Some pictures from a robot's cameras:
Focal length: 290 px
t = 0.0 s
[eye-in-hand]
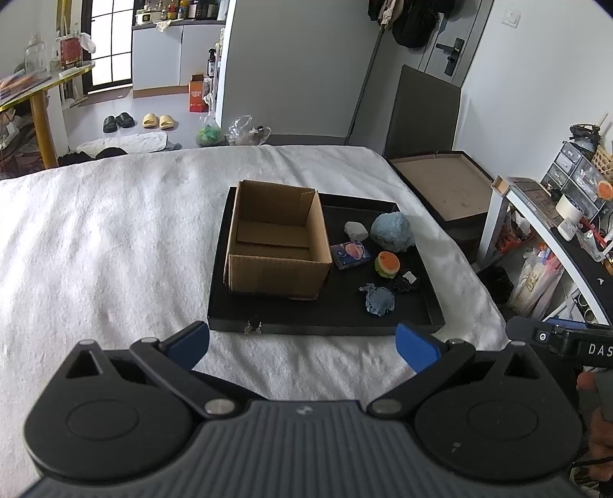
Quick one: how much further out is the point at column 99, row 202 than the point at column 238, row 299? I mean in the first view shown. ~11.0 cm.
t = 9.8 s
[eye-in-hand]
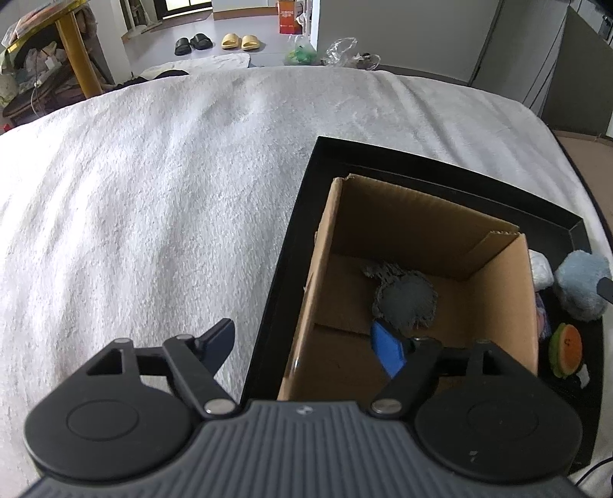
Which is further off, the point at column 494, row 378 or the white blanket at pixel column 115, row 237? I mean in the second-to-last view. The white blanket at pixel column 115, row 237.
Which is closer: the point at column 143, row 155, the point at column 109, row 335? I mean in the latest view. The point at column 109, row 335.
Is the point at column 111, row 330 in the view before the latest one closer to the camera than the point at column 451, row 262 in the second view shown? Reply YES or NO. NO.
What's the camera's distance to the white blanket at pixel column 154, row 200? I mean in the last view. ~28.5 cm.
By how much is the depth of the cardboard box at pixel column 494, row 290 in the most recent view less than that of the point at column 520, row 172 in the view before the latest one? 60.2 cm.
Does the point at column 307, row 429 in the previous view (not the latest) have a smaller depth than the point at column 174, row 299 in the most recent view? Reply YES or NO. YES.
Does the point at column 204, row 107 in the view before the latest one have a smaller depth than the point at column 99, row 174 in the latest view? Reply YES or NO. NO.
